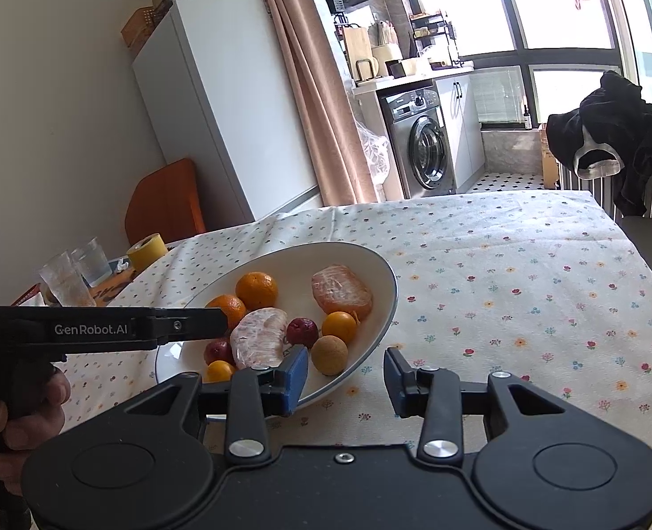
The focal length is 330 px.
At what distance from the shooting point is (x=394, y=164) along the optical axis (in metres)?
1.575

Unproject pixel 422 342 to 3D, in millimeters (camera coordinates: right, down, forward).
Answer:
(70, 56, 232)

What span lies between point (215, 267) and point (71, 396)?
28.2cm

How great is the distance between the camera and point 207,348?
25.2 centimetres

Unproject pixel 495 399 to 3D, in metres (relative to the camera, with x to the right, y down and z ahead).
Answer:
(0.044, 0.035, 0.073)

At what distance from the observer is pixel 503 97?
2.183 meters

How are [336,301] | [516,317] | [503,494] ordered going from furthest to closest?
[336,301], [516,317], [503,494]

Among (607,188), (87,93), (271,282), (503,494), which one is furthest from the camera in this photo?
(87,93)

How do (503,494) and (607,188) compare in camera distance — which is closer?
(503,494)

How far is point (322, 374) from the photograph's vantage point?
0.740 ft

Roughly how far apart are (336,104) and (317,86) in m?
0.109

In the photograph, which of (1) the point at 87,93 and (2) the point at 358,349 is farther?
(1) the point at 87,93

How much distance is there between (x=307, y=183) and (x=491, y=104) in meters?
2.028

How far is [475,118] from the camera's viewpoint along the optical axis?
89.65 inches

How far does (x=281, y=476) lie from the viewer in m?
0.049

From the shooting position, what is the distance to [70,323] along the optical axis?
105mm

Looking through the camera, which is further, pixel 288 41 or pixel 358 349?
pixel 288 41

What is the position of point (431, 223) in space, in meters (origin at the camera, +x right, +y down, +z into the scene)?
(0.128, -0.051, 0.387)

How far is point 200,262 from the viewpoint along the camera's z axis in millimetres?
516

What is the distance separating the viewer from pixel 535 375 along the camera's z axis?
0.168 m

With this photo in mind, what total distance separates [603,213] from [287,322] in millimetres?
377

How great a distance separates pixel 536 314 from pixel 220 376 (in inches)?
9.47

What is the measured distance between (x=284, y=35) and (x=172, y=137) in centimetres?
60.0
